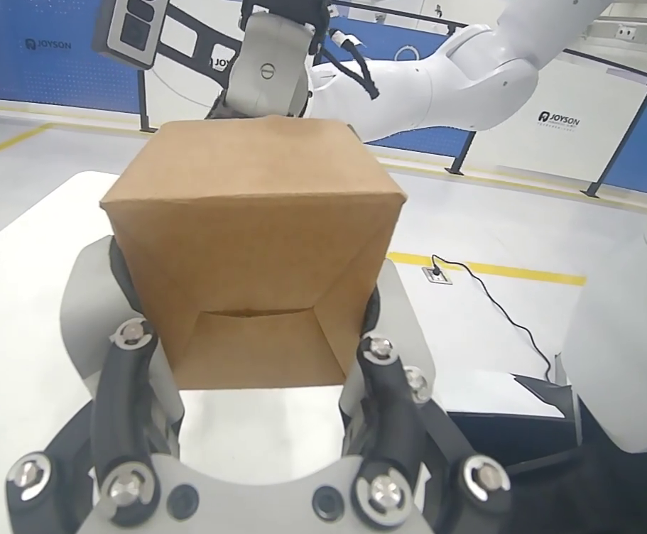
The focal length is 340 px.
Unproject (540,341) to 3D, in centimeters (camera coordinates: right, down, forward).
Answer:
(91.8, 31.5, 159.5)

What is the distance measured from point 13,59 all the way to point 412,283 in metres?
3.600

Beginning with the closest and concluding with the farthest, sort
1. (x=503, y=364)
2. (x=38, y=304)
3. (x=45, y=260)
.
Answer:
(x=38, y=304)
(x=45, y=260)
(x=503, y=364)

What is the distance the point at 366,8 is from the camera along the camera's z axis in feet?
8.857

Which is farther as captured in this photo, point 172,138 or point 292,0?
point 292,0

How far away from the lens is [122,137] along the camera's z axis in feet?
8.472

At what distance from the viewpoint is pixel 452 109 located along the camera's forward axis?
391 millimetres

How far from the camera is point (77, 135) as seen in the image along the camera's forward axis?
2.434m

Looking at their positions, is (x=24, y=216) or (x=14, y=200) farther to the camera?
(x=14, y=200)

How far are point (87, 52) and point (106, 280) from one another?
136.64 inches

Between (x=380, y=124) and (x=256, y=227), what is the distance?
0.317 meters

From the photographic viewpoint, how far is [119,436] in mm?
62

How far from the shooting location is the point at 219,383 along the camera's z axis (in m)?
0.122

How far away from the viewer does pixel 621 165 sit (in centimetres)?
355.2

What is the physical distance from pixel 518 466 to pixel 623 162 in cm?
401.5

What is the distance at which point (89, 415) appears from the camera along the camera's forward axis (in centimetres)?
7.5

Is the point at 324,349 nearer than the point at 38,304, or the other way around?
the point at 324,349

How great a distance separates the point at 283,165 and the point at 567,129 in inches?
161.47

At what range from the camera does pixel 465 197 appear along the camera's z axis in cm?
290.8

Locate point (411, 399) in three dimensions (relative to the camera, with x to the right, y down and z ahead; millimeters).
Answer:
(20, 30, 82)

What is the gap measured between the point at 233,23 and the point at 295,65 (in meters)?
2.953

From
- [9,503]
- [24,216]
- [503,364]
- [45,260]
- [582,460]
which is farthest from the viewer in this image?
[503,364]

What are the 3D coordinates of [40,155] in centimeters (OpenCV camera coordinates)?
(-194.7, -78.4, 199.7)
